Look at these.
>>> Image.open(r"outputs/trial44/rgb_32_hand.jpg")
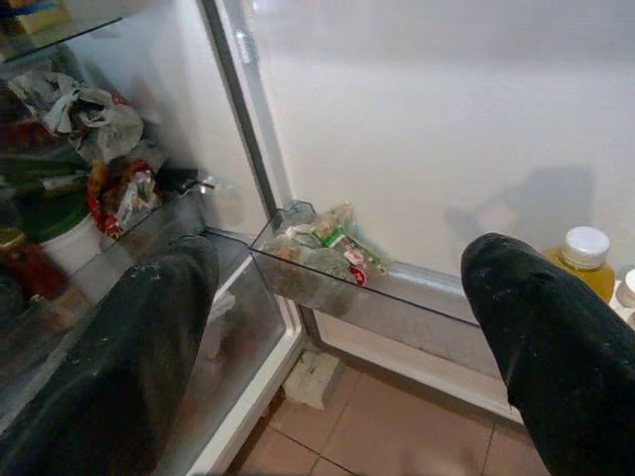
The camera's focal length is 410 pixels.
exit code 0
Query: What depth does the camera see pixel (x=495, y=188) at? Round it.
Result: 0.43m
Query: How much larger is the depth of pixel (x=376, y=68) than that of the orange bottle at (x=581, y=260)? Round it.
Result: 0.11m
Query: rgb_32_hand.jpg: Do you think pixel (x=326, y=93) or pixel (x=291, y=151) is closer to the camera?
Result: Pixel (x=326, y=93)
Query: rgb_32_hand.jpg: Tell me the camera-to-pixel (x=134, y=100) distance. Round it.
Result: 0.65m
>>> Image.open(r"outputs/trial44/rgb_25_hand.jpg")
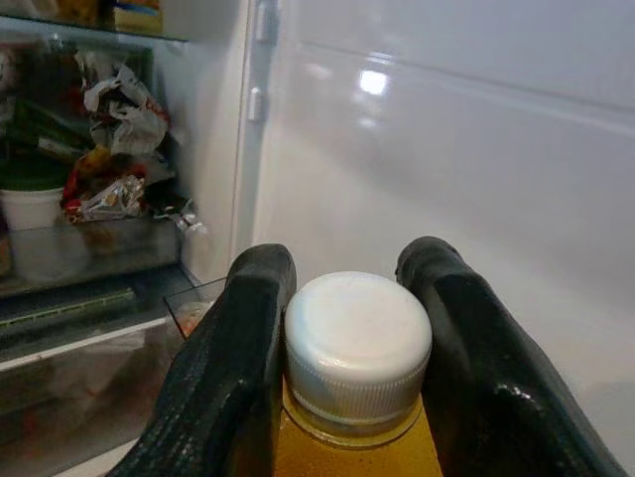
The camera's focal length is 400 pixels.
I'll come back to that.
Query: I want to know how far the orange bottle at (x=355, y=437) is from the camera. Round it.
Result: 0.07m
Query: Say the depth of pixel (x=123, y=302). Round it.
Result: 0.63m
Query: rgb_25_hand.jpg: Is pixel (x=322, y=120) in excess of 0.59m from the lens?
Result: No
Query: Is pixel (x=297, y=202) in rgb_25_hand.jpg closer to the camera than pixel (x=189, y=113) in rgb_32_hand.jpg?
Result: Yes
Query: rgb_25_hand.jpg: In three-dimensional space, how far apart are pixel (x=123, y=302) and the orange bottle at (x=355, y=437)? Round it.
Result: 0.65m
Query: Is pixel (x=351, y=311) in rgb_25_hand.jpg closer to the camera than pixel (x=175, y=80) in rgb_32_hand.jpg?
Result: Yes
